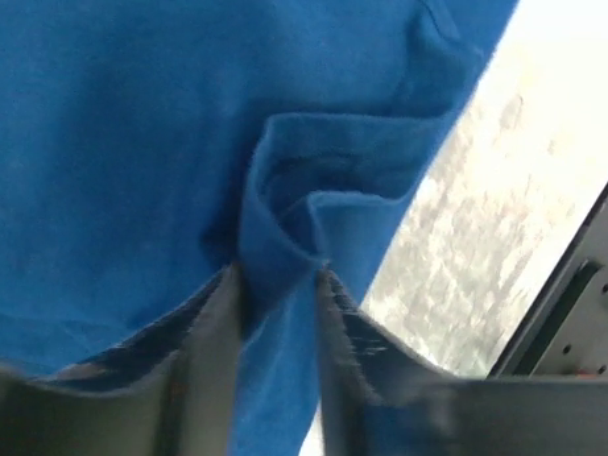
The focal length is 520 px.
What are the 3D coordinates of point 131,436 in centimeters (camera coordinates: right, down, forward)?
(-2.2, 2.7, 6.6)

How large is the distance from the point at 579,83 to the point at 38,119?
23.4 cm

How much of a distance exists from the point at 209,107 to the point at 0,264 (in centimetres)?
8.1

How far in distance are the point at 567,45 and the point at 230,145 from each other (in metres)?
0.17

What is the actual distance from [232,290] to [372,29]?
107 mm

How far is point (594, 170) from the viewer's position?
26.8cm

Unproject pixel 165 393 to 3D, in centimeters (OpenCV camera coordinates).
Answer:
(-2.2, 2.6, 8.1)

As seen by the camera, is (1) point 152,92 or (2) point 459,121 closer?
(1) point 152,92

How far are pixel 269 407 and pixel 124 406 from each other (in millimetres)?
159

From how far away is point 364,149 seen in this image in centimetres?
19.1

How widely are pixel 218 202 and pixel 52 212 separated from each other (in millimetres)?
53

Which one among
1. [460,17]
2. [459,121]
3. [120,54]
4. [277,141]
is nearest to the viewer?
[120,54]

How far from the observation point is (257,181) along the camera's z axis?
0.573 feet

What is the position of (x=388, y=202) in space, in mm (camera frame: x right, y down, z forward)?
(33, -10, 202)

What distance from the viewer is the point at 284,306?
7.84 inches

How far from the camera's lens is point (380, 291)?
0.778ft

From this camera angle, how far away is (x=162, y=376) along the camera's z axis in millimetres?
78

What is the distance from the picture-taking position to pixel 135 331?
0.18 metres

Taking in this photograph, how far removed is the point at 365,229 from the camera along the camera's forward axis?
208 mm

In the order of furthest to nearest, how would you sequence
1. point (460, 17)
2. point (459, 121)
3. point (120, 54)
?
1. point (459, 121)
2. point (460, 17)
3. point (120, 54)

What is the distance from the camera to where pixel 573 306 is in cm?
28.2

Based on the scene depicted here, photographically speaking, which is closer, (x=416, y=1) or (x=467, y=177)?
(x=416, y=1)
